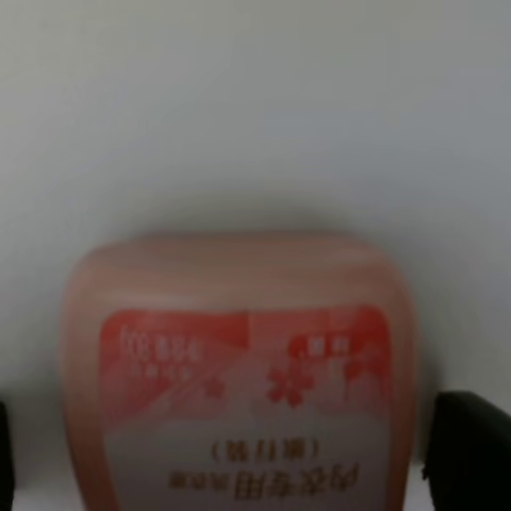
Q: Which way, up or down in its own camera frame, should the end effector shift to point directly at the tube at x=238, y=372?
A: up
